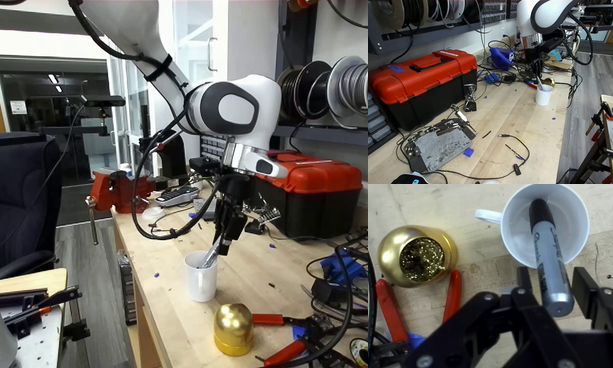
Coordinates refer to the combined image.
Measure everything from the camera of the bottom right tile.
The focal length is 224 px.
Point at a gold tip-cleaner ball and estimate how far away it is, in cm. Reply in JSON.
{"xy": [416, 255], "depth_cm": 22.2}
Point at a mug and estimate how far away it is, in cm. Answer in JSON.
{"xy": [514, 237], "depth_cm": 20.4}
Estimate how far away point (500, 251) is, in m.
0.27
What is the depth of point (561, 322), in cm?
27.2
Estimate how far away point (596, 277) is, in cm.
26.4
